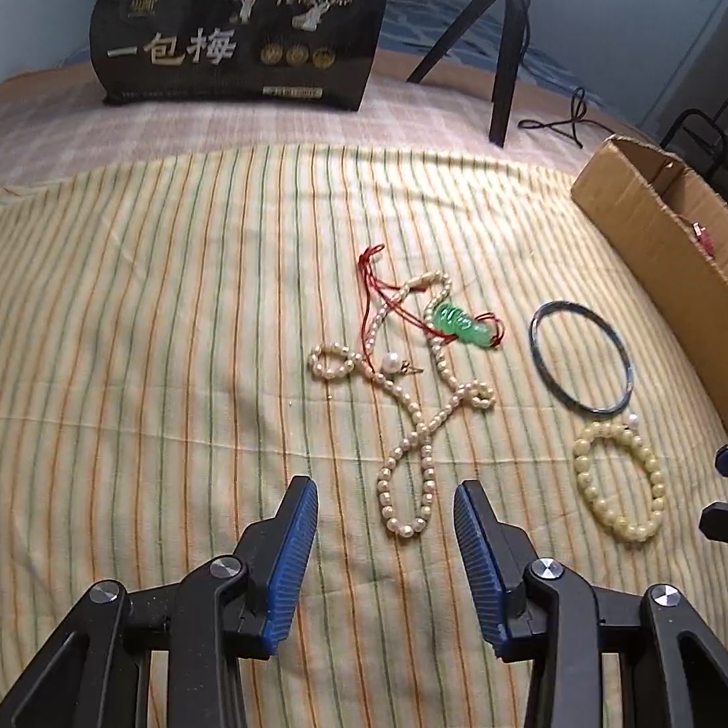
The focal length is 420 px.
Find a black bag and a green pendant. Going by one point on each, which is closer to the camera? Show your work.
Black bag: pixel (288, 47), depth ~ 22.8 cm
Green pendant: pixel (449, 319), depth ~ 19.4 cm
Depths: 19.4 < 22.8
Answer: green pendant
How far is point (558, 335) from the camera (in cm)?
20.6
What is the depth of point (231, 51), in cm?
22.2
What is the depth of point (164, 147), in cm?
21.3
